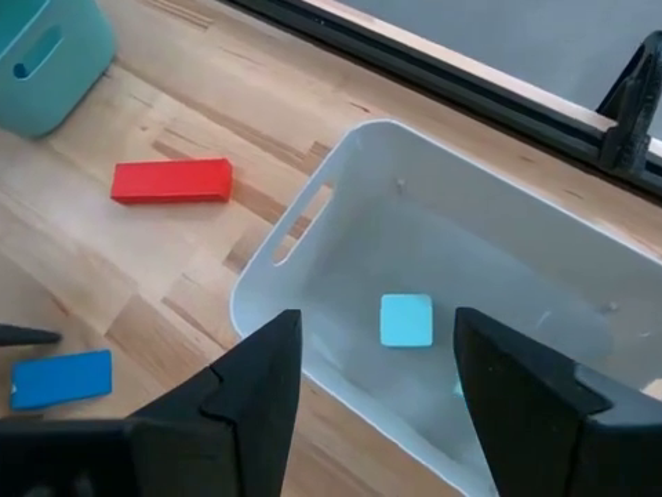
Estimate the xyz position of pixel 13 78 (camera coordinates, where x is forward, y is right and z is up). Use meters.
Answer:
(0.324, -0.228, 0.122)

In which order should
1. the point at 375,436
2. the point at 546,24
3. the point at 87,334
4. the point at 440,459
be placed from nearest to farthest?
the point at 440,459 < the point at 375,436 < the point at 87,334 < the point at 546,24

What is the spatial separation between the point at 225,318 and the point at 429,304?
14.3 cm

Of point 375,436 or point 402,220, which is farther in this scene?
point 402,220

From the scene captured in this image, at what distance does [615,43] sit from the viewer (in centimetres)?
123.5

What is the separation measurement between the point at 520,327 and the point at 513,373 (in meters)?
0.22

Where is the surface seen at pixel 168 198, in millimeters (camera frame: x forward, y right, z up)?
(336, -121, 37)

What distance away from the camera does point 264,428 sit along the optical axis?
0.235 ft

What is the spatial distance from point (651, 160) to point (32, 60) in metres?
0.43

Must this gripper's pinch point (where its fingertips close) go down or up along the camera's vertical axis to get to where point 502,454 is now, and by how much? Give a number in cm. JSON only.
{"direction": "down", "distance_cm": 1.9}

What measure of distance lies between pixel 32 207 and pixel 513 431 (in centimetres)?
40.8

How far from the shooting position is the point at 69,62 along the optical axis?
0.35 m

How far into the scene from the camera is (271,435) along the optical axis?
0.248 ft

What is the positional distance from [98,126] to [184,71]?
86mm

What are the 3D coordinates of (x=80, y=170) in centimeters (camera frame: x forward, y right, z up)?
(37.1, -20.6, 6.4)

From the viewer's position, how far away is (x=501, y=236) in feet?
0.88

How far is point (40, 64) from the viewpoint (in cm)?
33.5

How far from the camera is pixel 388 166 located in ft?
0.92

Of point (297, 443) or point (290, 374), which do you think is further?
point (297, 443)

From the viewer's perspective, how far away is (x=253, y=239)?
0.33 meters

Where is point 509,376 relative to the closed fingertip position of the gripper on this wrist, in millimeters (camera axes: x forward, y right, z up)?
(-32, 18, -3)

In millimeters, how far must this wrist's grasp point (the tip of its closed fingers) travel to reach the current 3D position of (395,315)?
154

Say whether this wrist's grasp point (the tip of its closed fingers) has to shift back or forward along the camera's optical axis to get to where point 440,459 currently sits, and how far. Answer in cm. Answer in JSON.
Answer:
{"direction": "forward", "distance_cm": 13.7}

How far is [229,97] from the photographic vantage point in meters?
0.36

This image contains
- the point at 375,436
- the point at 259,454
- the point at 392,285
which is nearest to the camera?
the point at 259,454

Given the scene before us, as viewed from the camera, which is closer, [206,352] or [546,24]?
[206,352]

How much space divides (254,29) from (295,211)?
8.60 inches
